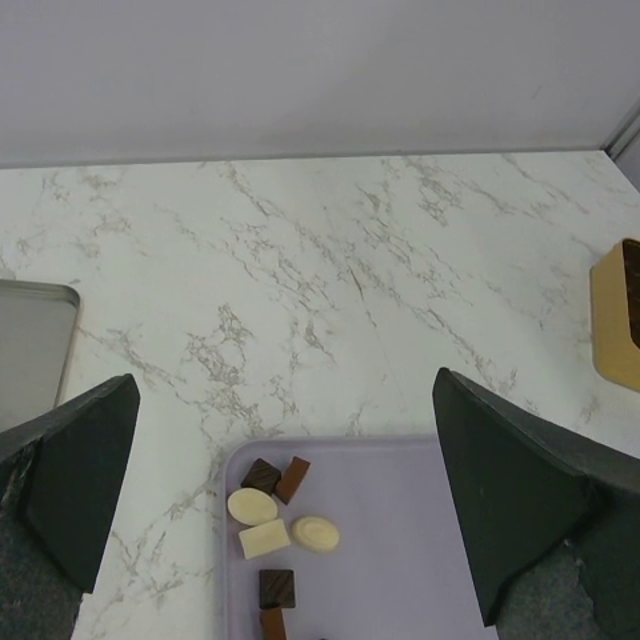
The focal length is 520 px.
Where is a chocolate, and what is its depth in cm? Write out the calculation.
Position in the image: (276, 583)
Endpoints: (259, 589), (294, 589)
Apparent size = 294 - 259 = 35 px
Physical size ≈ 2.6 cm
Distance = focal length × physical size / apparent size = 520 × 2.6 / 35 = 38.6 cm
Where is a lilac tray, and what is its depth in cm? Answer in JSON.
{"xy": [395, 583], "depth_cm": 41.3}
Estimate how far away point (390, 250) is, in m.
0.625
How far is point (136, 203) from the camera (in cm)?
59.4
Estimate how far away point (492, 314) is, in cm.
59.6
